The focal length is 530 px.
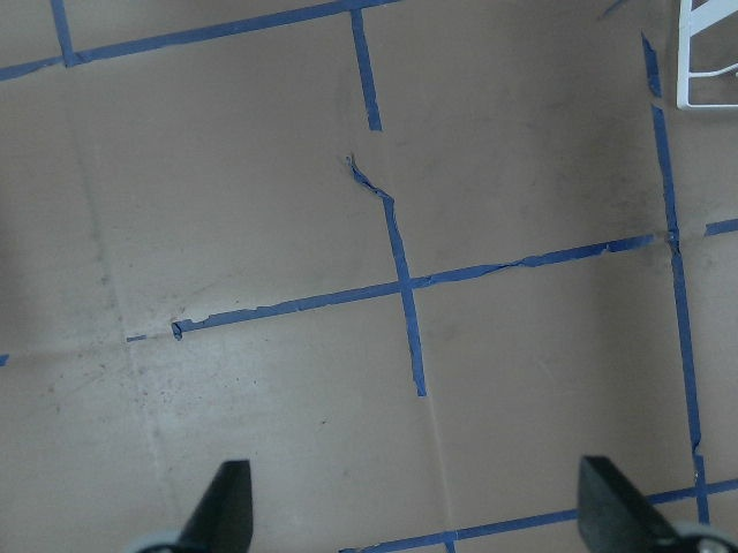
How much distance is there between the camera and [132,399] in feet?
1.561

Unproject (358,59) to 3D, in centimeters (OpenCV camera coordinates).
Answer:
(-1.5, -17.9, 44.5)

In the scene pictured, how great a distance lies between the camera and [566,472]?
488 millimetres

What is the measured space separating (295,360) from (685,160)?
380mm

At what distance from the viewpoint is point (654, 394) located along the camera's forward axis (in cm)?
48.1

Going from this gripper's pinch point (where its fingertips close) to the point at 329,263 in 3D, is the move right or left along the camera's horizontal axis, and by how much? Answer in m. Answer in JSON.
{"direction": "left", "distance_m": 0.051}

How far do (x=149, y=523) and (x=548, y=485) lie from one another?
36.9 centimetres

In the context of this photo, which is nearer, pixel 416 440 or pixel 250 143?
pixel 250 143

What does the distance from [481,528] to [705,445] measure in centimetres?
21.9

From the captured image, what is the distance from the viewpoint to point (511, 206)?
0.460 metres

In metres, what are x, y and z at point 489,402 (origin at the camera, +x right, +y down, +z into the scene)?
(0.102, 0.117, 0.480)

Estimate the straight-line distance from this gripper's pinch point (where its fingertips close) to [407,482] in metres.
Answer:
0.354

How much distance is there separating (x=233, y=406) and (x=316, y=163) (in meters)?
0.228

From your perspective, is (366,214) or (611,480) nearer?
(611,480)

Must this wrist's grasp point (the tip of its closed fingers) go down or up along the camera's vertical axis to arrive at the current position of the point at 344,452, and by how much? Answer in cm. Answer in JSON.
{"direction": "down", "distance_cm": 10.3}

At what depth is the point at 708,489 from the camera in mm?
492

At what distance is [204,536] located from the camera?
110 millimetres

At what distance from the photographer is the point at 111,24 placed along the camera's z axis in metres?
0.439

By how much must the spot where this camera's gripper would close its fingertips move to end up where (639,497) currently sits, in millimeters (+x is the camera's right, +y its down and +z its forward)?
(50, -9, -38)

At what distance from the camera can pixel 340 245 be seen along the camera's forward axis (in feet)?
1.517

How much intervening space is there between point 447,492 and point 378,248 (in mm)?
234

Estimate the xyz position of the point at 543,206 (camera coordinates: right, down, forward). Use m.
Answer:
(0.145, -0.057, 0.460)

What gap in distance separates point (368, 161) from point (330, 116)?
4.9 centimetres

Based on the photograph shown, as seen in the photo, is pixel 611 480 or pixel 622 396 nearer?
pixel 611 480

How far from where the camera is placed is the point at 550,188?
458 mm
